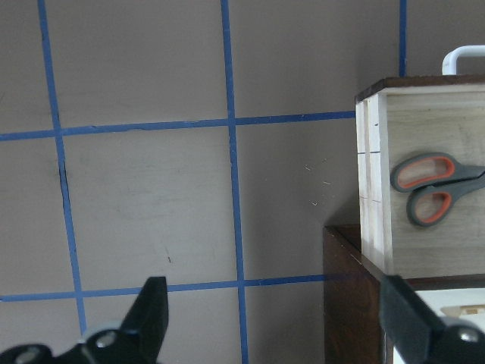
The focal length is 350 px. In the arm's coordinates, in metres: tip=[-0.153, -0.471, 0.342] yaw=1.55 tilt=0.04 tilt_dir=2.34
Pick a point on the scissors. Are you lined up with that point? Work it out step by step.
Scissors: at (428, 190)
Where the gripper would land: (247, 203)
Error right in the picture ≈ 0.202 m
Error up in the picture ≈ 0.028 m
Picture right, in the arm's axes = (cos(yaw), sin(yaw)) = (cos(1.55), sin(1.55)) = (0.021, 1.000)
Picture up, in the arm's axes = (-sin(yaw), cos(yaw)) = (-1.000, 0.021)
Move = error right × picture right + error up × picture up = 0.202 × (0.021, 1.000) + 0.028 × (-1.000, 0.021) = (-0.024, 0.203) m
New position = tip + move = (-0.153, -0.471) + (-0.024, 0.203) = (-0.177, -0.268) m
Length of the move = √((-0.024)² + 0.203²) = 0.204 m
Lined up (within 0.02 m)? 0.204 ≥ 0.02, so no
